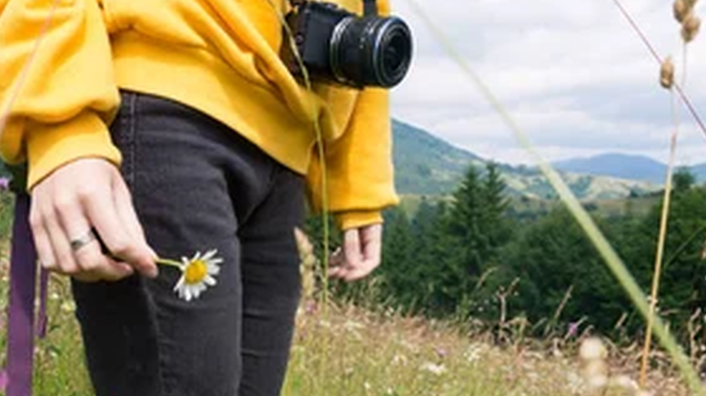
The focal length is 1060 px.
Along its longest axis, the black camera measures 13.2 centimetres.
